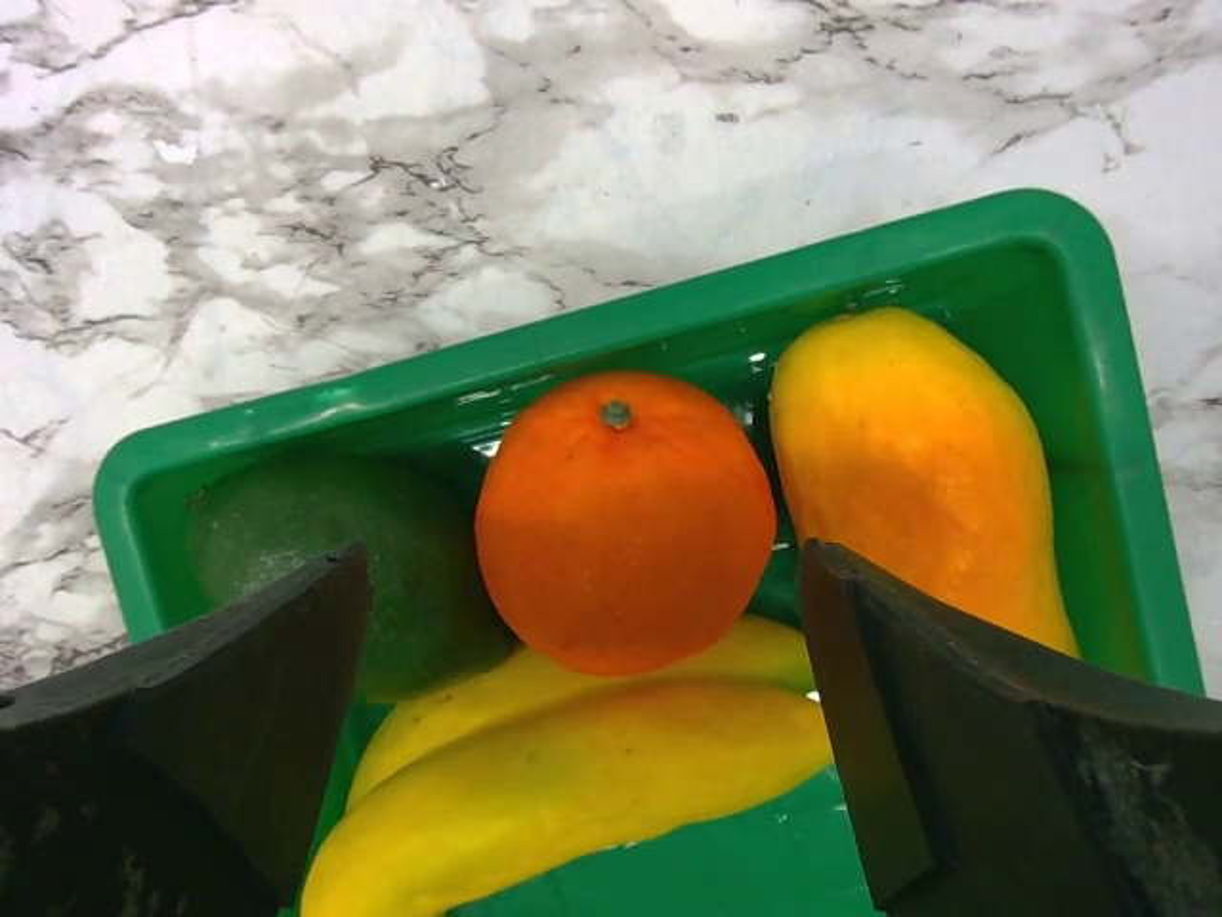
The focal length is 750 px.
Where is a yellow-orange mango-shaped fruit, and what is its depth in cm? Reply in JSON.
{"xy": [909, 453], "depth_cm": 16.9}
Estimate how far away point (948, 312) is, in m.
0.207
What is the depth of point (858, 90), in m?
0.218
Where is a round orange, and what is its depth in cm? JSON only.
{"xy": [625, 514], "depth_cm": 15.9}
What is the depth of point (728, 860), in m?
0.236
